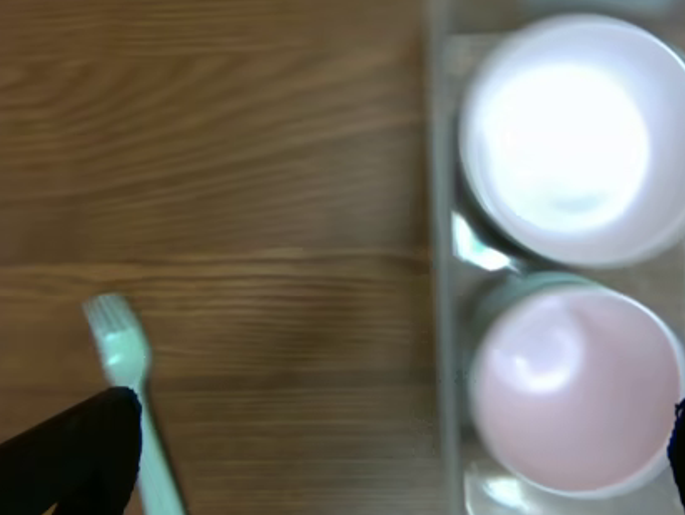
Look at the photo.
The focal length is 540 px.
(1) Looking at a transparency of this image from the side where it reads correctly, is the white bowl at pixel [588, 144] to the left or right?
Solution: Right
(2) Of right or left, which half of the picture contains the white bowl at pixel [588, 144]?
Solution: Right
